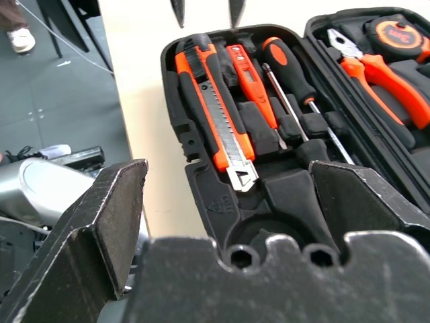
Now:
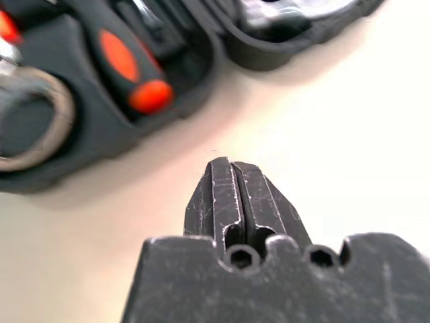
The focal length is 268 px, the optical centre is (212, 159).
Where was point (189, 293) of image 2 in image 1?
on the gripper
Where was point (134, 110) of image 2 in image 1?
hidden
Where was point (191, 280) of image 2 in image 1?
on the gripper
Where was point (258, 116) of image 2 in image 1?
out of view
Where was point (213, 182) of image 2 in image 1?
moved
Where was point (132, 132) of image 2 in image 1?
hidden
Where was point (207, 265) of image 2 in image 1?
on the gripper
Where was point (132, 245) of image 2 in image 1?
out of view
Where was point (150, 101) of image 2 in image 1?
hidden
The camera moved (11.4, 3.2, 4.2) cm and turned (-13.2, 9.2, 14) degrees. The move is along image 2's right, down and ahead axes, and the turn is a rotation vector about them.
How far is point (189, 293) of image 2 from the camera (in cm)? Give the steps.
Match in image 1: it moves with the camera, so can't triangulate
Estimated depth ≈ 4.1 cm
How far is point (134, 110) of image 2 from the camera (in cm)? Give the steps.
Match in image 1: hidden, so can't triangulate
Estimated depth ≈ 14.1 cm
